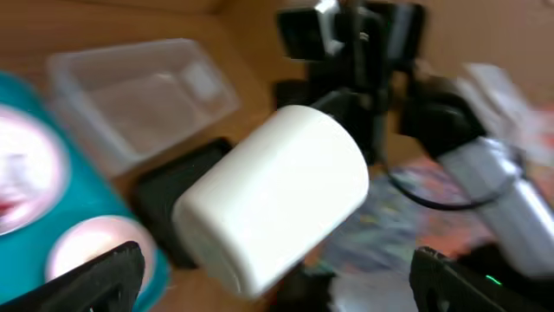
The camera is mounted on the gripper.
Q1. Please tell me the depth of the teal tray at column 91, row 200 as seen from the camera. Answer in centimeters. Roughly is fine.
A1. ~42 cm.

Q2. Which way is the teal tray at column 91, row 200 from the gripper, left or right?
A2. Left.

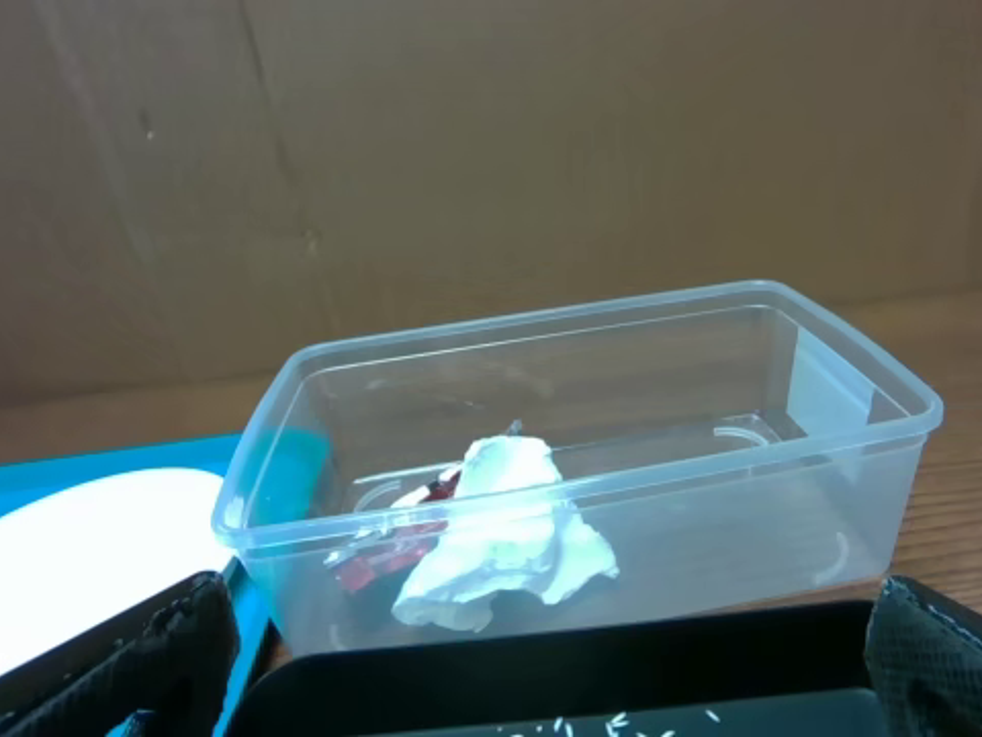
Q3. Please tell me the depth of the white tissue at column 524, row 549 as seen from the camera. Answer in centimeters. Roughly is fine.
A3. ~29 cm.

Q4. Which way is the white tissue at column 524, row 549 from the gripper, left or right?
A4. Left.

